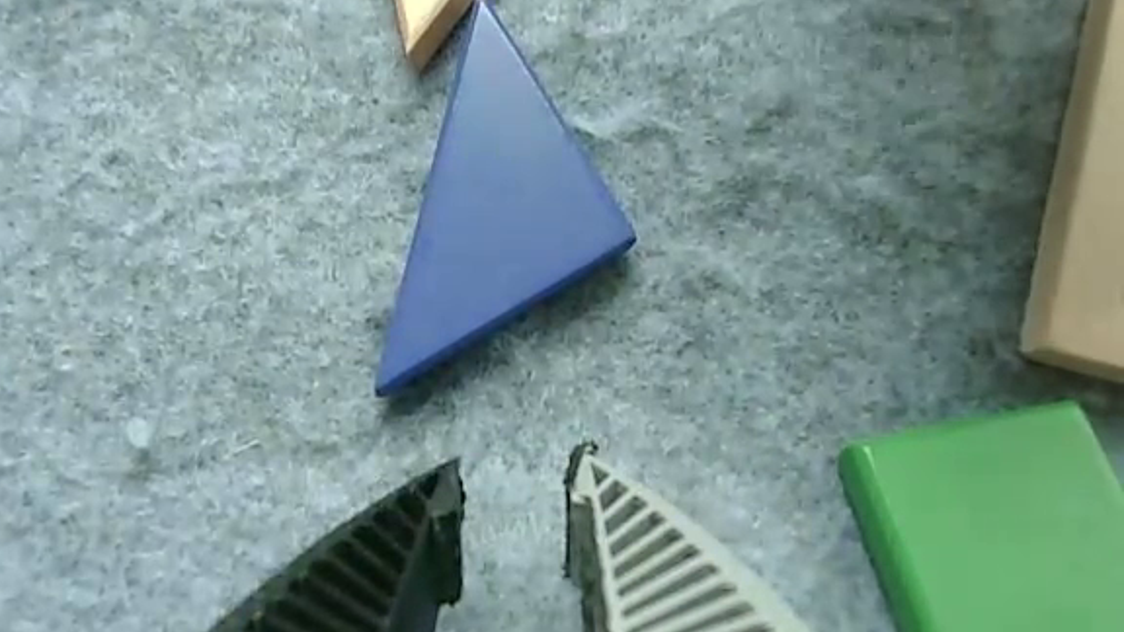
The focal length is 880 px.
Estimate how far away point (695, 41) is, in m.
0.147
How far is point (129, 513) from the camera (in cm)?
14.3
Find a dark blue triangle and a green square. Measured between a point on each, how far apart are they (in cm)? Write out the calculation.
Dark blue triangle: pixel (520, 217), depth ≈ 13.7 cm
Green square: pixel (992, 515), depth ≈ 12.5 cm
Gap in the image plane ≈ 7.9 cm
Depth gap = 13.7 - 12.5 = 1.2 cm
Total distance = √(gap in the image plane² + depth gap²) = √(7.9² + 1.2²) = 8.0 cm
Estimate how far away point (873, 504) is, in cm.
12.8
